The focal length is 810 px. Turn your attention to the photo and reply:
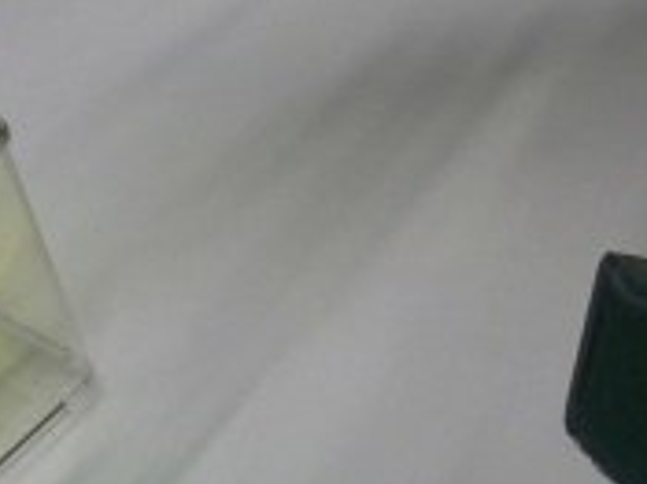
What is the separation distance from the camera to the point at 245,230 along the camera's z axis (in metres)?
0.263

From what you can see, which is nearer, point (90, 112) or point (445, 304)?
point (445, 304)

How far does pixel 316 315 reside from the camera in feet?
0.746

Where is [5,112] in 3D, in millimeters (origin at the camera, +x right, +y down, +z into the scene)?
(-146, -61, 356)

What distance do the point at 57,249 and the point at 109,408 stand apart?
8.1 cm

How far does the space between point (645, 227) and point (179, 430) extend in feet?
0.464

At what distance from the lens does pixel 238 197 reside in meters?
0.279

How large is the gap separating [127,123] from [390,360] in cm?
17.5

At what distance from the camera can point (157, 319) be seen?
0.231 meters

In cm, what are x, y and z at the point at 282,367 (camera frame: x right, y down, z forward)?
(-1.1, 3.3, 21.2)

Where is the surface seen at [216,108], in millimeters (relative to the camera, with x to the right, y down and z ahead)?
(-45, -54, 332)

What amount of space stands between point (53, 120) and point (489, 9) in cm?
19.3

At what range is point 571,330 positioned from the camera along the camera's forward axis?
0.705 feet

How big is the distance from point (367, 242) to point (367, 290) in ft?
0.073

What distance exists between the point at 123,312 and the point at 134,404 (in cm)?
3.9

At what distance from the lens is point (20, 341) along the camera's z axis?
181 millimetres

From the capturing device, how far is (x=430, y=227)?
25.4 cm

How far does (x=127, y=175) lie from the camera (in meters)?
0.299

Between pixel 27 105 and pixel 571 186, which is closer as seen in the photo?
pixel 571 186

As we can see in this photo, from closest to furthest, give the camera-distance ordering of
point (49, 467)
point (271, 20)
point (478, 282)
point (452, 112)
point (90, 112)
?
point (49, 467) → point (478, 282) → point (452, 112) → point (90, 112) → point (271, 20)

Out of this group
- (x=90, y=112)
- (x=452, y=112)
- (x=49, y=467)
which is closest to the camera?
(x=49, y=467)

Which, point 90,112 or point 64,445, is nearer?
point 64,445

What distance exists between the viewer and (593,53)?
332 mm
